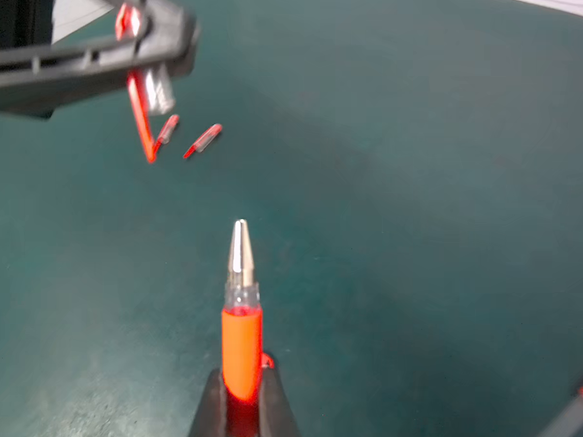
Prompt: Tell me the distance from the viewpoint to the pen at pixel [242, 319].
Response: Along the camera's viewing axis, the pen at pixel [242, 319] is 7.8 cm out.

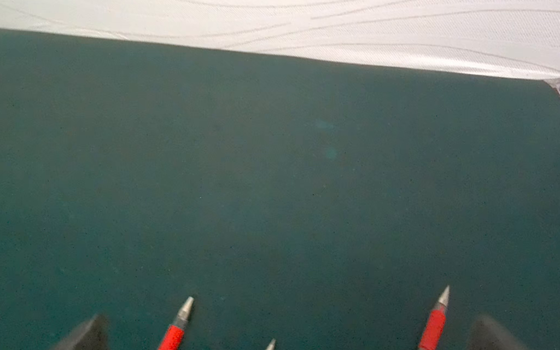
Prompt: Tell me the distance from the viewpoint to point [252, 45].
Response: Along the camera's viewing axis, point [252, 45] is 54.1 cm out.

